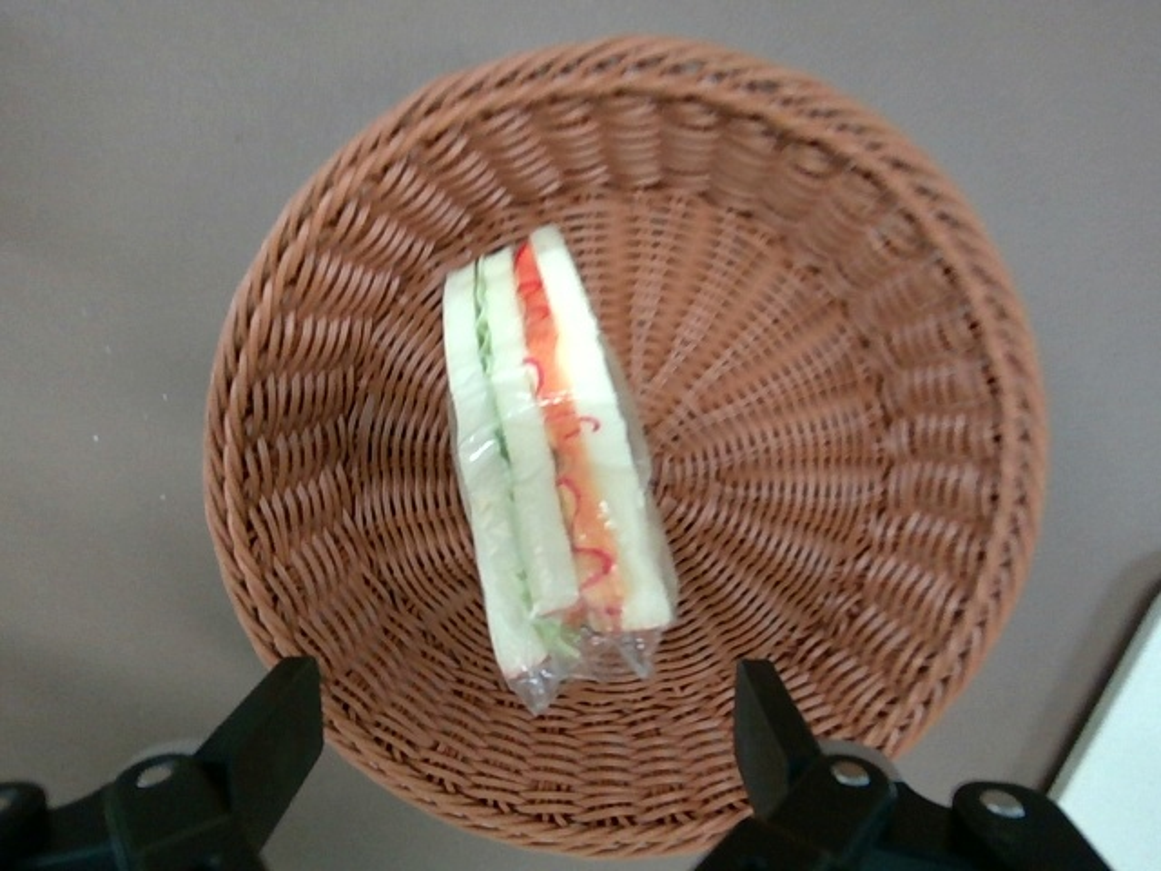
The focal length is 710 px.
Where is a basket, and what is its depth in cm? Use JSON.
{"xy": [835, 363], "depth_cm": 27.7}
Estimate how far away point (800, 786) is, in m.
0.102
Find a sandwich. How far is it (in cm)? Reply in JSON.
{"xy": [545, 472], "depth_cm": 18.7}
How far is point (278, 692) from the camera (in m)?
0.130
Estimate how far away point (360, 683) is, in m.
0.275
